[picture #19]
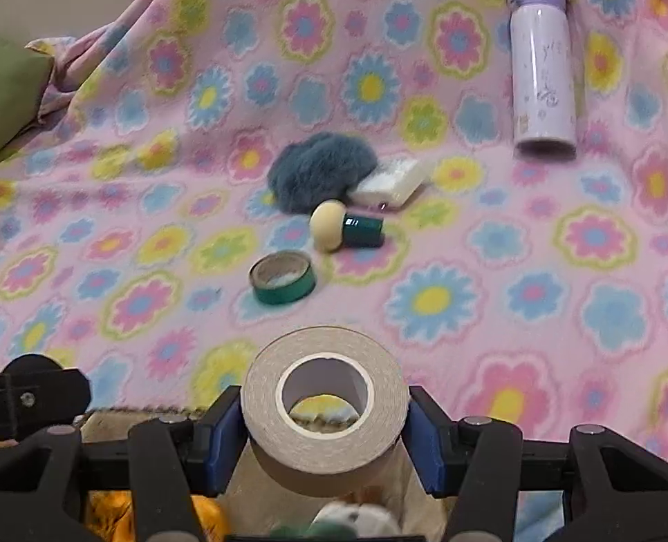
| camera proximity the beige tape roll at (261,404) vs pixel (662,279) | The beige tape roll at (261,404). |
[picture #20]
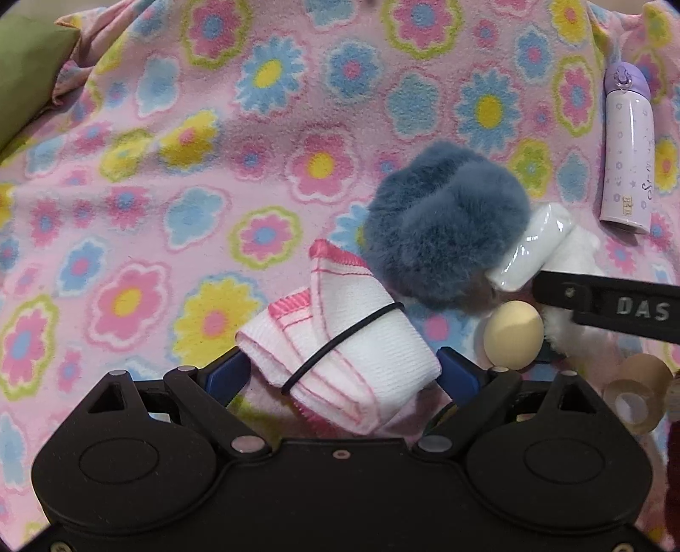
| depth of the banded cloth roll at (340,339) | 0.111 m. |
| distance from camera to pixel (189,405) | 0.071 m. |
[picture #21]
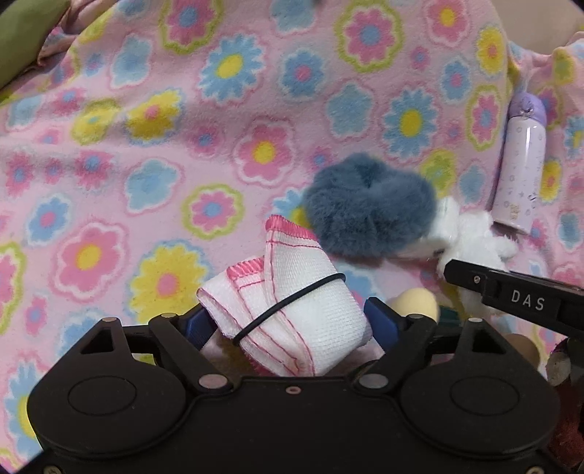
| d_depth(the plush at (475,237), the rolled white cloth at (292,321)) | 0.078 m. |
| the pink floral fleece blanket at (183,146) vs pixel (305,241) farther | The pink floral fleece blanket at (183,146). |
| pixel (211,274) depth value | 0.176 m. |
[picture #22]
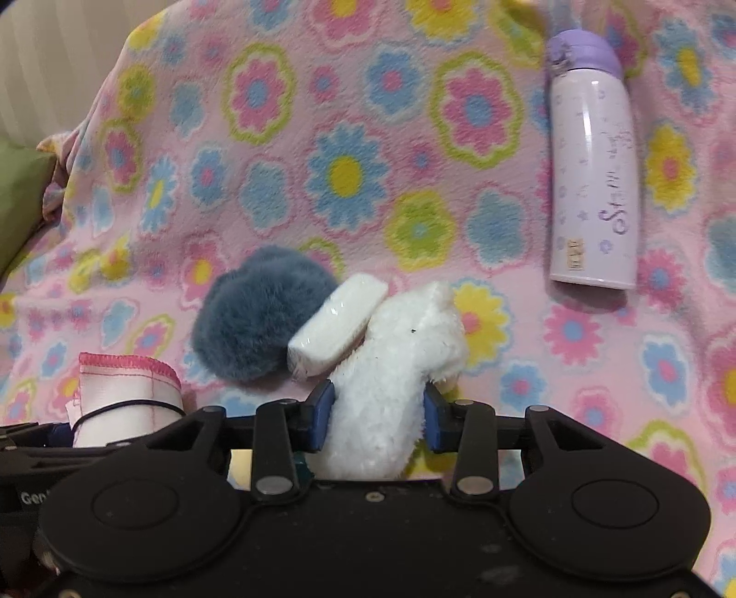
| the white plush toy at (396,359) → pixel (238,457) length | 0.090 m. |
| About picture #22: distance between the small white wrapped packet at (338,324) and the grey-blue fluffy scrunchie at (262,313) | 0.045 m. |
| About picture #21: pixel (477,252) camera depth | 0.174 m. |
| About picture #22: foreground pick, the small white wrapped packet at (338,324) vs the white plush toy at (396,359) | The white plush toy. |
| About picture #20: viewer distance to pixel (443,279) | 0.148 m. |
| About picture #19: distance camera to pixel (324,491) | 0.121 m. |
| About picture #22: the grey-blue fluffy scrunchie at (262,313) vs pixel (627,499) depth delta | 0.127 m. |
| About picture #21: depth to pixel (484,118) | 0.239 m. |
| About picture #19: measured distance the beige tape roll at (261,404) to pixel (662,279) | 0.306 m. |
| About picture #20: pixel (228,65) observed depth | 0.217 m. |
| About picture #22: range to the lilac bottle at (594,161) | 0.170 m. |
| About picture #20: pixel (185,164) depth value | 0.229 m. |
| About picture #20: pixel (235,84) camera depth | 0.222 m. |
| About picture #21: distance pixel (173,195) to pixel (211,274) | 0.078 m. |
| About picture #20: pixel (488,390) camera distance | 0.081 m. |
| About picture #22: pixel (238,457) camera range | 0.140 m. |
